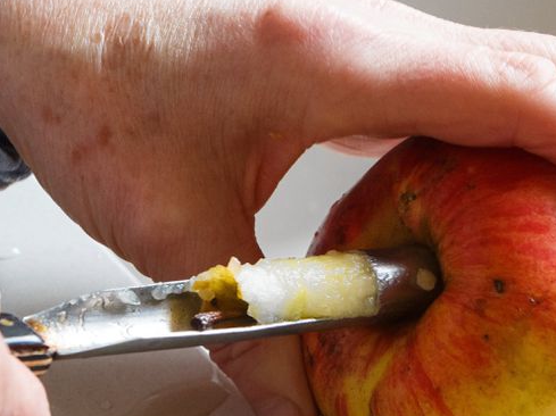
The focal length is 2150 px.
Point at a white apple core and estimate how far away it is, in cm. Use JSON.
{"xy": [300, 285], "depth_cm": 45.8}
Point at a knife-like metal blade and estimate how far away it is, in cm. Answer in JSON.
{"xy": [183, 312], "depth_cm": 44.5}
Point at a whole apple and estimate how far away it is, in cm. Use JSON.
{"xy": [495, 331], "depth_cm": 44.9}
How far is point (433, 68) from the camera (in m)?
0.466
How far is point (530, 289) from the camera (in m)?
0.448
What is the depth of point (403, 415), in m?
0.464
